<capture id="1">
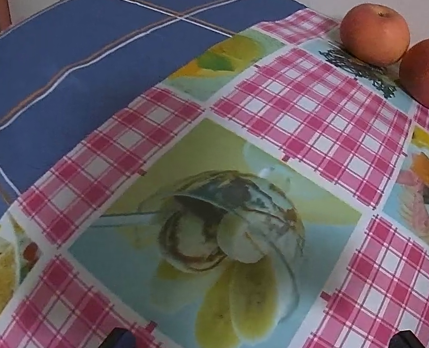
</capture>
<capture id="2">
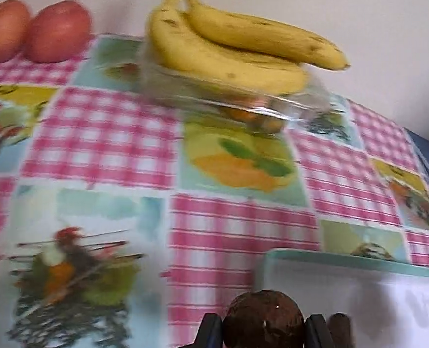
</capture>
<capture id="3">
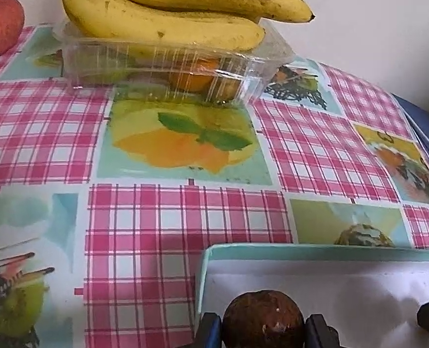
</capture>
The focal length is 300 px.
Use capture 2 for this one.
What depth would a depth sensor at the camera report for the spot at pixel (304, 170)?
About 277mm.
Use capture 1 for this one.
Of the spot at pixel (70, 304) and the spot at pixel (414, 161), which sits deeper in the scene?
The spot at pixel (414, 161).
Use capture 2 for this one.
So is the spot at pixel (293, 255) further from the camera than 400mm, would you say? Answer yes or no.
No.
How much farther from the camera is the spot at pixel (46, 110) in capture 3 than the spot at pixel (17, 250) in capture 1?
65mm.
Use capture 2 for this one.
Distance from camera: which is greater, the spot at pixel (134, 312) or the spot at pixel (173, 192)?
The spot at pixel (173, 192).
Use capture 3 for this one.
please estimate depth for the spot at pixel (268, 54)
About 228mm.
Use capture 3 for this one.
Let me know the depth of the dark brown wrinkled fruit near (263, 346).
About 93mm.
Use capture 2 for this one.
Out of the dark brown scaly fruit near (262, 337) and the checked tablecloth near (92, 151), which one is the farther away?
The checked tablecloth.
